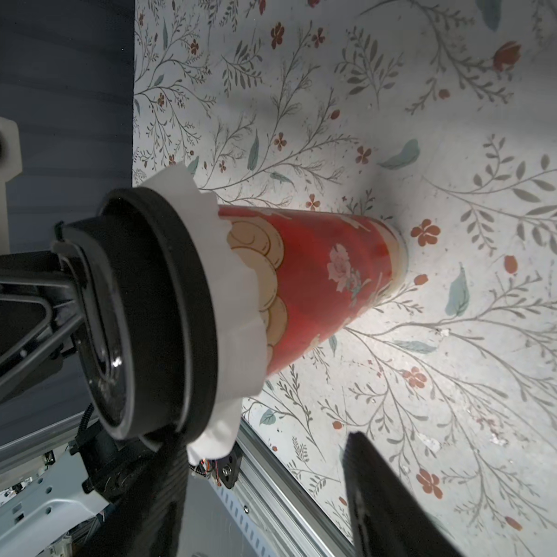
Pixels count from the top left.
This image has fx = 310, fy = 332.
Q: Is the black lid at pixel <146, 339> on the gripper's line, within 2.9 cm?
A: No.
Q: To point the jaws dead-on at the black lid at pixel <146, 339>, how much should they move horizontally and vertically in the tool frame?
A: 3.5 cm left; 3.4 cm up.
